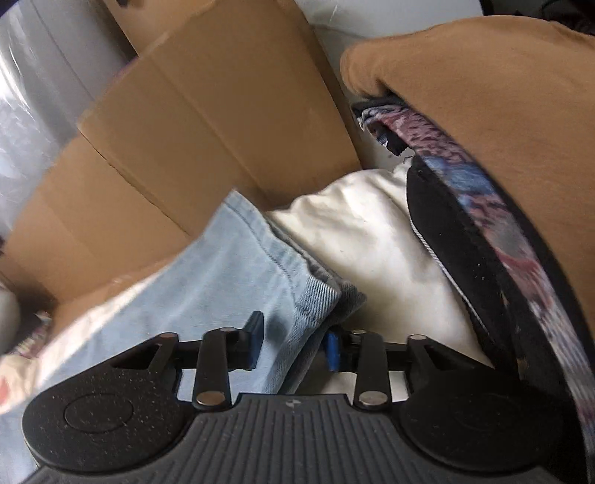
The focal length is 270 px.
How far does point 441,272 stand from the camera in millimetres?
150

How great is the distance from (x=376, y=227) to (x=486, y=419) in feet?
0.55

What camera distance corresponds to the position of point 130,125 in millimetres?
235

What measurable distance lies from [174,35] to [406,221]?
0.812 ft

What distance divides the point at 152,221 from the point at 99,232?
0.12 meters

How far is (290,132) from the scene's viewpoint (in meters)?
0.25

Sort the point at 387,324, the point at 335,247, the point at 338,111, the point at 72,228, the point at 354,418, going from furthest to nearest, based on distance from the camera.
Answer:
the point at 72,228 → the point at 338,111 → the point at 335,247 → the point at 387,324 → the point at 354,418

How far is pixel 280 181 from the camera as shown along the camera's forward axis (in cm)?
28.6

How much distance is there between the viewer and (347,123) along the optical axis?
240mm

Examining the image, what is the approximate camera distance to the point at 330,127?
0.24 m

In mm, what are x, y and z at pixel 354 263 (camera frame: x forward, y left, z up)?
(184, -40, -7)

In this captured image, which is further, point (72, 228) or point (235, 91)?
point (72, 228)

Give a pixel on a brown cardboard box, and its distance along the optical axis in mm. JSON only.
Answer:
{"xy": [208, 122], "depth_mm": 238}

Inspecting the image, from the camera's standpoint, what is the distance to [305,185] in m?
0.29

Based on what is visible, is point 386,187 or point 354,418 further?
point 386,187

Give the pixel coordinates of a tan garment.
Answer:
[495, 97]

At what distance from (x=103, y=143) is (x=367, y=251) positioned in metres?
0.32

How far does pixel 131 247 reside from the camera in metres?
0.38

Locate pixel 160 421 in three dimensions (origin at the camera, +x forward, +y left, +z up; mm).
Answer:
(44, 27, -34)
